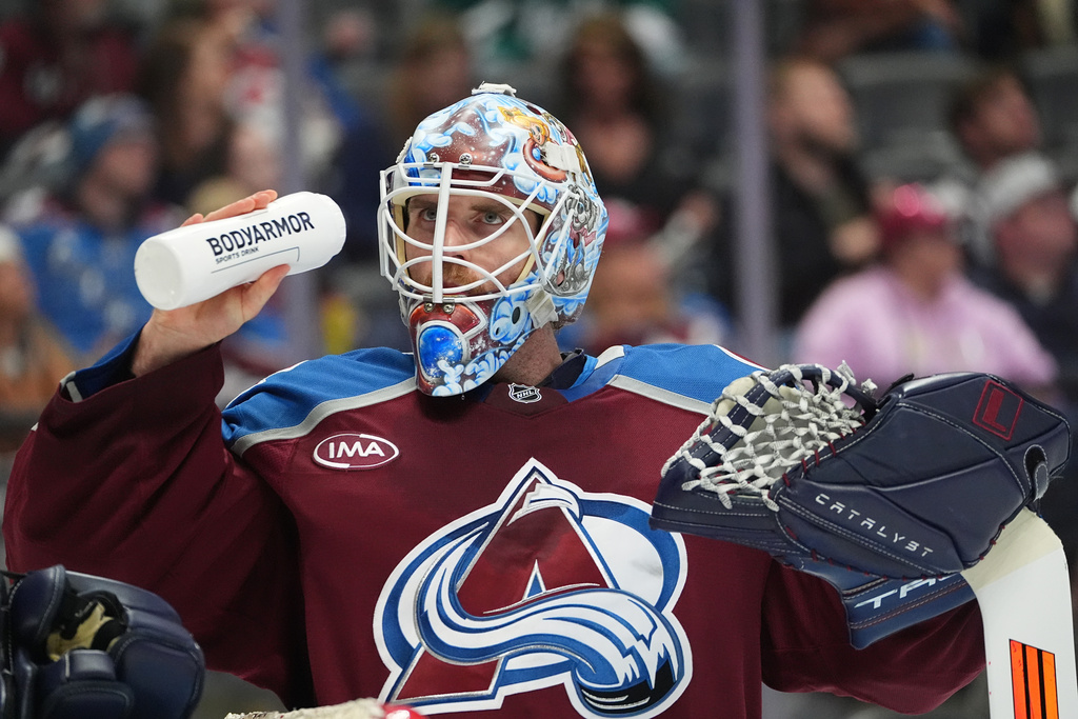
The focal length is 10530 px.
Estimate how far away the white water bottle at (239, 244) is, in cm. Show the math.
Opposite edges: (136, 281), (344, 218)
Physical size ≈ 21.4 cm
Size in pixels = √((344 − 136)² + (281 − 218)²) = 217 px
Depth = focal length × physical size ÷ size in pixels = 10530 × 21.4 ÷ 217 = 1038.4 cm
